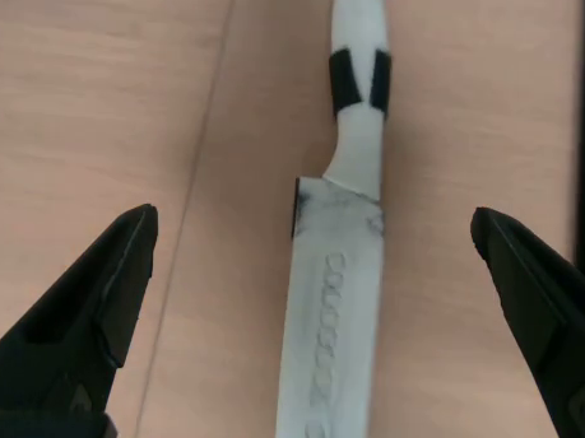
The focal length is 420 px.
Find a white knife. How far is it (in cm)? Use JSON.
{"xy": [333, 301], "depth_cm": 20.0}
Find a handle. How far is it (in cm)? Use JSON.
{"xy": [358, 59], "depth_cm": 22.4}
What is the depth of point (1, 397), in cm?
6.6
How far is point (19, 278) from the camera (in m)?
0.22
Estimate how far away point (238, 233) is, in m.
0.22
